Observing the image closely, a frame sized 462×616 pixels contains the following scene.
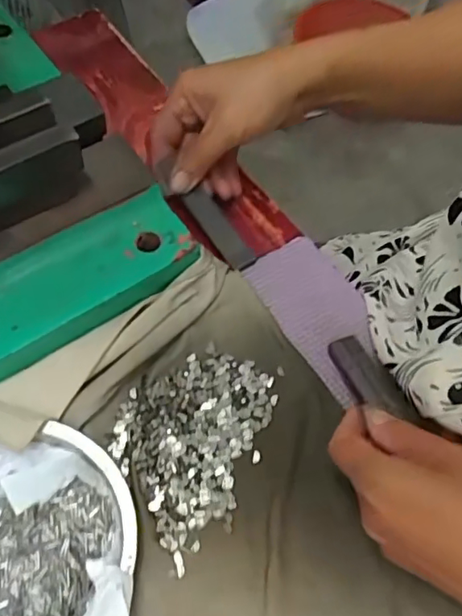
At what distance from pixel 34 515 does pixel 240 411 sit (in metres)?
0.127

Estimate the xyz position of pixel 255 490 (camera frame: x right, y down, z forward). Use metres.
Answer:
(0.014, 0.104, 0.302)

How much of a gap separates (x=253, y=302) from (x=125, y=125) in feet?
0.667

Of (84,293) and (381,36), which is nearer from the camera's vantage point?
(84,293)

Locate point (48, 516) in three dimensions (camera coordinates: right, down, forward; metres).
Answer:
(-0.098, 0.113, 0.288)

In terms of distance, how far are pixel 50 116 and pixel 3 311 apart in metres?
0.108

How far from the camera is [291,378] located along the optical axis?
33.8cm

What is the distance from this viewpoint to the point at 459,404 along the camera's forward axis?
0.881 ft

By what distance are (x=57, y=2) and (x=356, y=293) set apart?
3.610 ft

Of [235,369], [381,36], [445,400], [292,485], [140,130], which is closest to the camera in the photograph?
[445,400]

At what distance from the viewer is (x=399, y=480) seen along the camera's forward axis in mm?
246

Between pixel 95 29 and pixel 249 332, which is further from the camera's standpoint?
pixel 95 29

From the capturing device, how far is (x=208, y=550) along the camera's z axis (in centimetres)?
28.3

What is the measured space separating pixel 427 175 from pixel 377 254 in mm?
938

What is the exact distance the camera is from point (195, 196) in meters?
0.393

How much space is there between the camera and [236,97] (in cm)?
37.7

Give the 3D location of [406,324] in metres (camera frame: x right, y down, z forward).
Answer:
(0.118, 0.013, 0.370)

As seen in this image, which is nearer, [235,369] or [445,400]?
[445,400]

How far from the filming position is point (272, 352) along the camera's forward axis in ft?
1.140

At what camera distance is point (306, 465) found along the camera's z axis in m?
0.312

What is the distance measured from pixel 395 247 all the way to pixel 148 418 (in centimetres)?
26.6

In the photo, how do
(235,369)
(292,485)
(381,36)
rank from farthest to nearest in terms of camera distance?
(381,36), (235,369), (292,485)

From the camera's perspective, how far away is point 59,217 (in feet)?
1.032
